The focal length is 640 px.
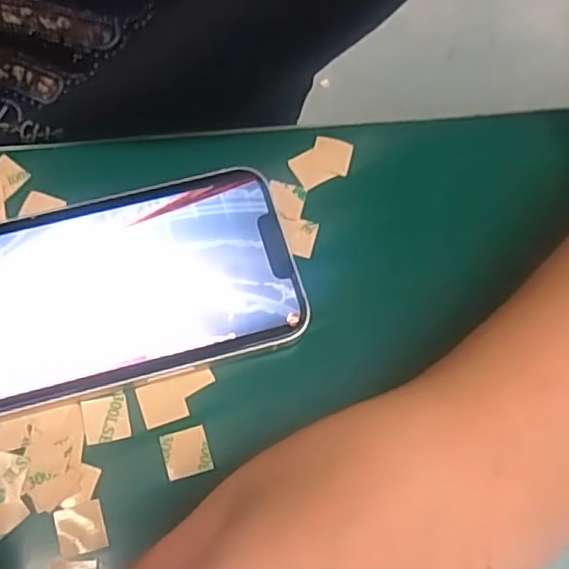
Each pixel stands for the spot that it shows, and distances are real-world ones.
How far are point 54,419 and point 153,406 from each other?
3.3 centimetres

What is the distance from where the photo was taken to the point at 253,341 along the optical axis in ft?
0.707

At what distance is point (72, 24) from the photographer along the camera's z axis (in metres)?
0.228

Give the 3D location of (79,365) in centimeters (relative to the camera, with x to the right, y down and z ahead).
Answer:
(-6.9, 2.8, 21.1)

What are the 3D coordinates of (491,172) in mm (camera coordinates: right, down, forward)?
(87, -47, 278)

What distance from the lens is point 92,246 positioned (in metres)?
0.227

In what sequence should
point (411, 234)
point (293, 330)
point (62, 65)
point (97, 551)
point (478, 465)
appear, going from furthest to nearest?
point (411, 234)
point (62, 65)
point (293, 330)
point (97, 551)
point (478, 465)

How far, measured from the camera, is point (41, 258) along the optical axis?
0.224 meters

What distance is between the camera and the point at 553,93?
4.104 feet

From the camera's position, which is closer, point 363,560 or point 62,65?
point 363,560

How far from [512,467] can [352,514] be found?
0.146 feet

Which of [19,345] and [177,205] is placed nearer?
[19,345]

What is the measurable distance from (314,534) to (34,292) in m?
0.136

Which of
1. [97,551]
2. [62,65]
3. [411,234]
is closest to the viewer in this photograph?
[97,551]

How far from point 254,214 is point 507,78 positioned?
1.233 metres

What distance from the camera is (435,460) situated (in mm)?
157

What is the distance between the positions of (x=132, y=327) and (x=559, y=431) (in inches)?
5.30

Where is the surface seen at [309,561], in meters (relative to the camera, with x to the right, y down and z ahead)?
(0.005, 0.059, 0.133)

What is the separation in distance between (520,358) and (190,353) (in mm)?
103

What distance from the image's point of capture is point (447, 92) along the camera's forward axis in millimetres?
1410

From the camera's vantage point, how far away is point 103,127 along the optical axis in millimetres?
264

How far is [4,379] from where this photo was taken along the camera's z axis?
207 mm
